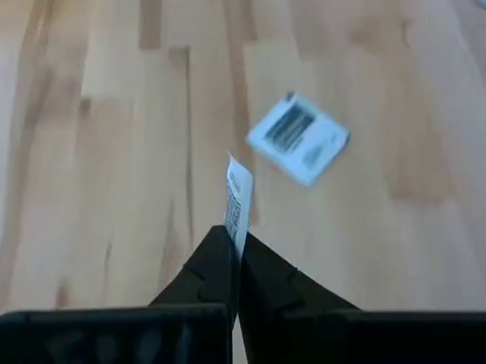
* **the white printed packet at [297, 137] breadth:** 57 millimeters
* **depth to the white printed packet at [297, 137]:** 235 millimeters
